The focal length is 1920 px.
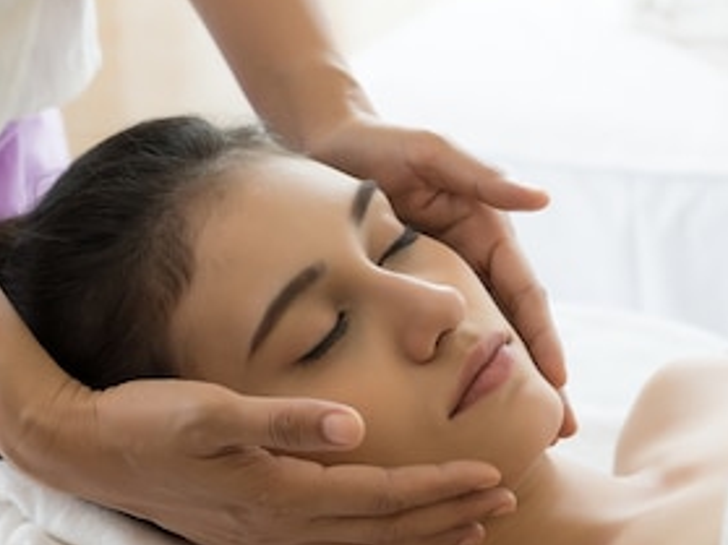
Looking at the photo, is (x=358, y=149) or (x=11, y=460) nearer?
(x=11, y=460)

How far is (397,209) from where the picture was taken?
55.1 inches

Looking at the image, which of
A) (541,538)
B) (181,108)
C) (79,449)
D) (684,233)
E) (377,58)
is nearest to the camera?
(79,449)

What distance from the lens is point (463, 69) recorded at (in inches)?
95.6

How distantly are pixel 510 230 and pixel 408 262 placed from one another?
122 mm

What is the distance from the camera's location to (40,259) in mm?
1315

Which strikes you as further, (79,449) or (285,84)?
(285,84)

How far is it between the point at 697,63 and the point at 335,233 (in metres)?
1.24

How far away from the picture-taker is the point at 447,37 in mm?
2576

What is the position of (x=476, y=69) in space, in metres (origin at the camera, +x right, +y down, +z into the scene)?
(0.14, -0.26, 2.43)

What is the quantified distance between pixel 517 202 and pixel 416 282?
14 centimetres

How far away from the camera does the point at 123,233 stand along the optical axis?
131 cm

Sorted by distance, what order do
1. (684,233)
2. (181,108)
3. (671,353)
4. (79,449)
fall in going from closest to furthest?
(79,449) → (671,353) → (684,233) → (181,108)

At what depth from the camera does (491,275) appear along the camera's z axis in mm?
1389

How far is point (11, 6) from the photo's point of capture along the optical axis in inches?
56.5

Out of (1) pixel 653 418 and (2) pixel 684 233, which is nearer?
(1) pixel 653 418

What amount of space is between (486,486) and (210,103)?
227 cm

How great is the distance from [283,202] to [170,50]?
2.02 meters

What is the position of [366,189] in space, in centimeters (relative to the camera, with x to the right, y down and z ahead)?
(0, -6, 131)

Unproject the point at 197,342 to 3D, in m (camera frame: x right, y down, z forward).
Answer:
(-0.11, 0.05, 1.26)

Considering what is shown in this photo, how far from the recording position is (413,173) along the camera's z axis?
139 centimetres

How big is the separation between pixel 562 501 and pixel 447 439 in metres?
0.17

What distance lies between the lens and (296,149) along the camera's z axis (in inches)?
56.6
